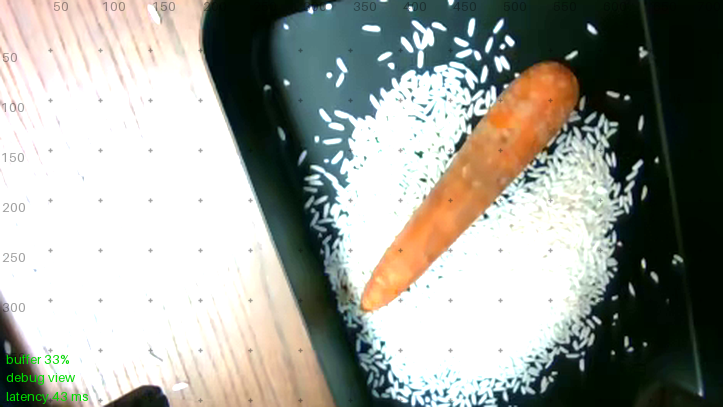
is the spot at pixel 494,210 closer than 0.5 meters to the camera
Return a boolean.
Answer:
True
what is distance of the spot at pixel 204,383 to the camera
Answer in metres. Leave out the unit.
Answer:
0.241
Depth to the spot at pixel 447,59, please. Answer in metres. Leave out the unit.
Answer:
0.212
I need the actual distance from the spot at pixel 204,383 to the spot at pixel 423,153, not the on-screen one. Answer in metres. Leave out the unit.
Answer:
0.150
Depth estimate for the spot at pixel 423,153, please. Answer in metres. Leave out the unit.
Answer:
0.219
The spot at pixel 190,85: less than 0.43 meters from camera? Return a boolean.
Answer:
True
